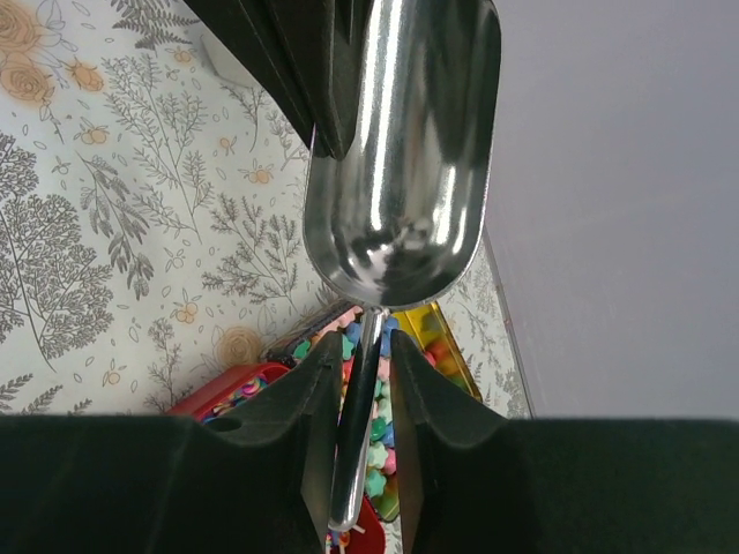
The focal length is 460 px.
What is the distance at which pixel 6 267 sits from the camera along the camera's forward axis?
280 mm

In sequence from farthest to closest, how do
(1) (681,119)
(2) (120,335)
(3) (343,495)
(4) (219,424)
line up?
(1) (681,119)
(2) (120,335)
(3) (343,495)
(4) (219,424)

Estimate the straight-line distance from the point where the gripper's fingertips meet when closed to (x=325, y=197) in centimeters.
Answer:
4.9

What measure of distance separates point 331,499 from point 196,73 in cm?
38.2

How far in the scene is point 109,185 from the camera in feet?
1.07

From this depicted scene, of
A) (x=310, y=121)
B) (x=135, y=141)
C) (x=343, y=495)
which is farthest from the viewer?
(x=135, y=141)

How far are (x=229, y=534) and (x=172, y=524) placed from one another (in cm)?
1.7

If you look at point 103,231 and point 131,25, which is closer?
point 103,231

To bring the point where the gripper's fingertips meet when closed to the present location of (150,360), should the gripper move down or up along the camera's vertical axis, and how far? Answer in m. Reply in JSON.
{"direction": "down", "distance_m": 0.037}

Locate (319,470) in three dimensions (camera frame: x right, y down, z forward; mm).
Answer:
(-12, 43, 103)

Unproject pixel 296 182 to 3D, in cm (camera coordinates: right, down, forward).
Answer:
(-7.0, -9.4, 43.2)

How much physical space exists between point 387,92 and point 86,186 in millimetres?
266

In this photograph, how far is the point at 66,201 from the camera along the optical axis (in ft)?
1.01

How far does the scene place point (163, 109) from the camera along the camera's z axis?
0.36m

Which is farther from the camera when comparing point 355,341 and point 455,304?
point 455,304

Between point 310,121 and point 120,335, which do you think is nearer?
point 310,121

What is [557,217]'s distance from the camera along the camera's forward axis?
574 mm

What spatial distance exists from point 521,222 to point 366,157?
19.79 inches

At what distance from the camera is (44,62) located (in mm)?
314

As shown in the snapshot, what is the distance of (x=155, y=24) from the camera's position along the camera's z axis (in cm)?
37.1

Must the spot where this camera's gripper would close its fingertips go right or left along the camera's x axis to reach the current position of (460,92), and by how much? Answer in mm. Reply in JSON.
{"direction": "right", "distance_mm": 30}

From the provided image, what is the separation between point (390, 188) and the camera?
0.15 metres

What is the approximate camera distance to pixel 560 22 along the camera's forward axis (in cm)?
52.7

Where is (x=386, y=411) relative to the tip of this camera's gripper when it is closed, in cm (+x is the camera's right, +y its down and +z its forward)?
(1.7, 10.3, 27.8)

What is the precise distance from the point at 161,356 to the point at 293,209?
175mm

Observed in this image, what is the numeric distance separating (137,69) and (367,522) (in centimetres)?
40.4

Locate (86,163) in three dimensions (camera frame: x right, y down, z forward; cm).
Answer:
(-20.2, -8.5, 32.0)
